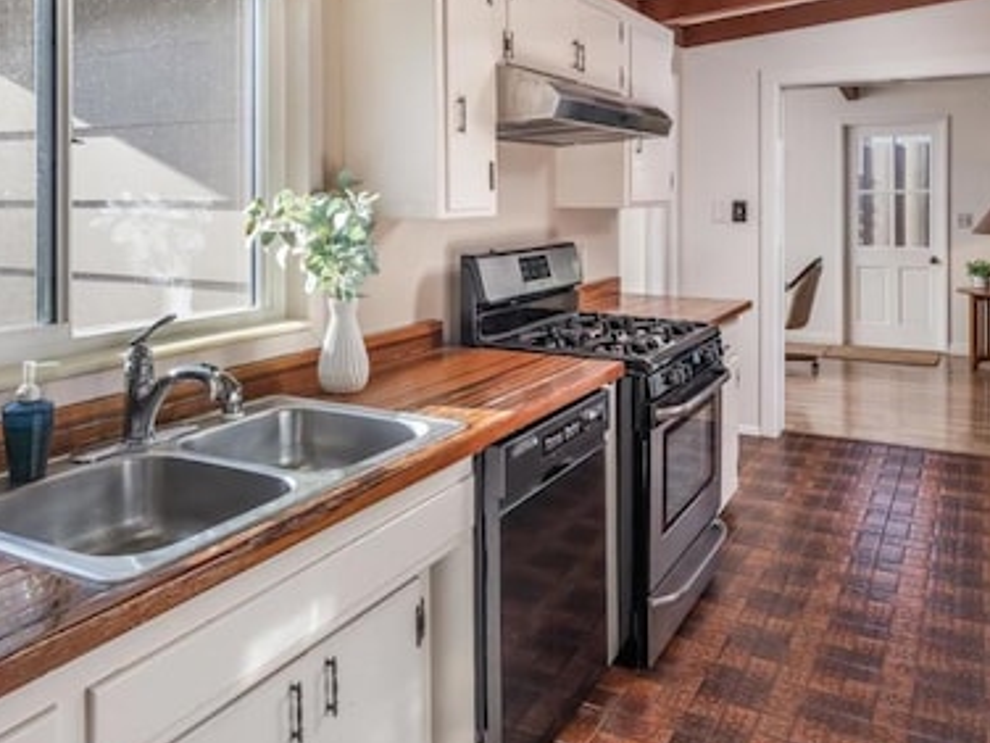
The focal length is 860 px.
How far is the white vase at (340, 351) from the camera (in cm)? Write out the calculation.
Edge pixels: (343, 296), (343, 394)
True size ~ 24.2 cm
Size in the image = 394 - 296 = 98 px
Depth = focal length * true size / size in the image = 860 * 24.2 / 98 = 212.4 cm
